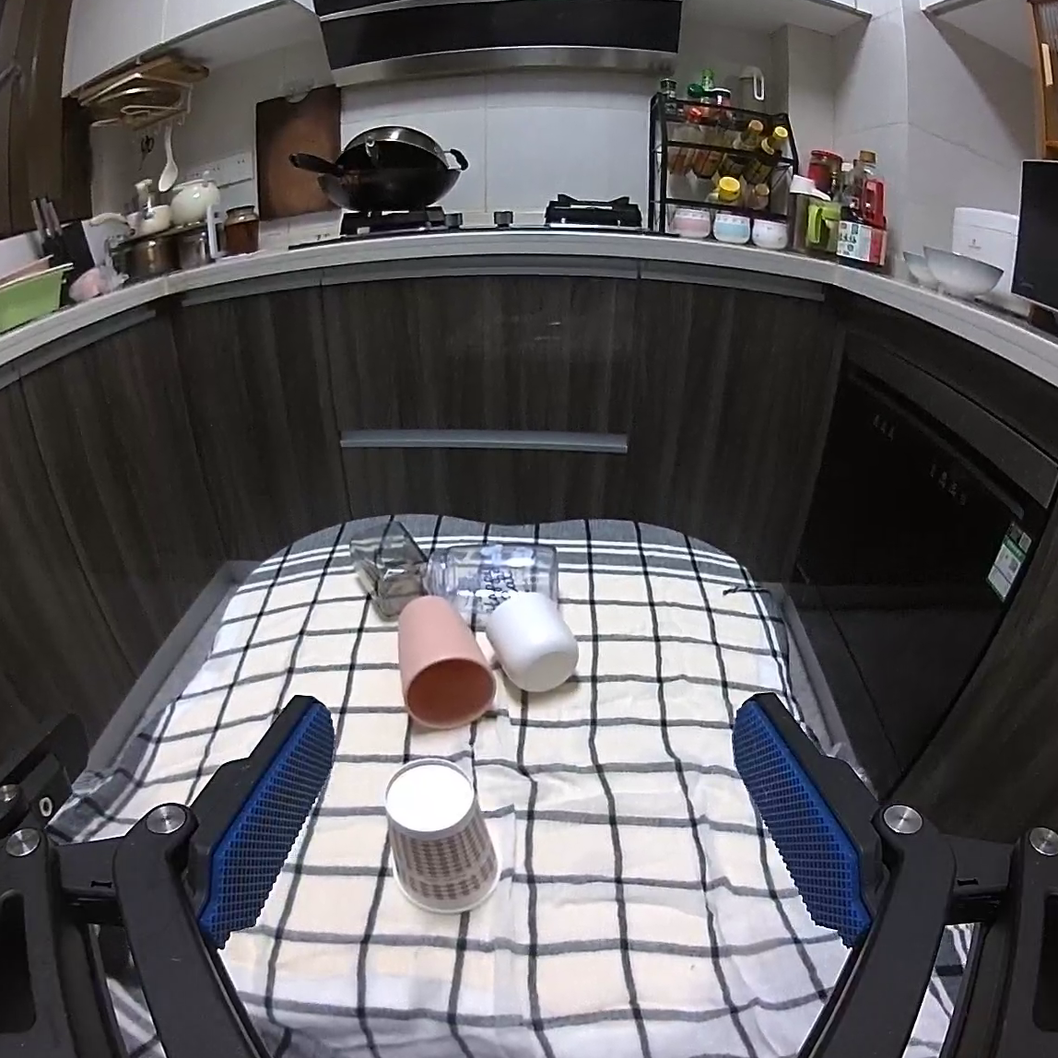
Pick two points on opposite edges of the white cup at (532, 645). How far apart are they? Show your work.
Physical size ≈ 8.7 cm
Opposite edges: (507, 599), (556, 688)
Apparent size = √((556 - 507)² + (688 - 599)²) = 102 px
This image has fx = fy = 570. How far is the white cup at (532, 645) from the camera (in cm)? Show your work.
Distance from the camera = focal length × physical size / apparent size = 570 × 8.7 / 102 = 48.6 cm
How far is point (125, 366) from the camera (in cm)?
86.4
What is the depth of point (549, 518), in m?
1.194
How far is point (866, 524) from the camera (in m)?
0.854
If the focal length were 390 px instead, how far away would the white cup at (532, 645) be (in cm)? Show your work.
Distance from the camera = focal length × physical size / apparent size = 390 × 8.7 / 102 = 33.3 cm
